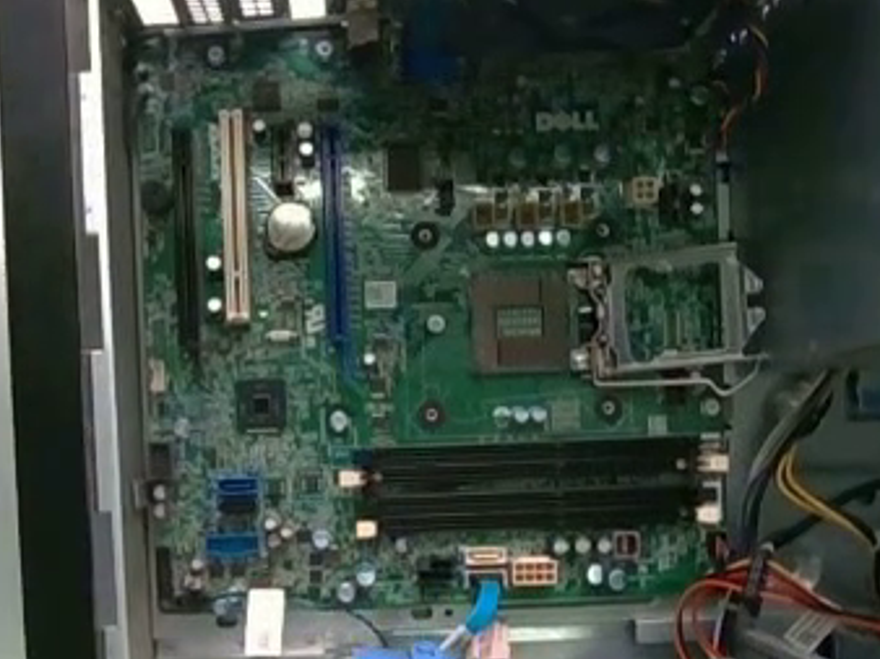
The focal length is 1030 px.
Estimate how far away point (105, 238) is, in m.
0.283
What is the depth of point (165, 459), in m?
0.425
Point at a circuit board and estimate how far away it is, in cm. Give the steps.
Location: (381, 428)
Opposite edges: (431, 85), (437, 601)
Apparent span = √((437 - 431)² + (601 - 85)²) = 516 px
Physical span ≈ 21.8 cm
Distance = focal length · physical span / apparent span = 1030 · 21.8 / 516 = 43.5 cm
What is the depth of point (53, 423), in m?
0.279
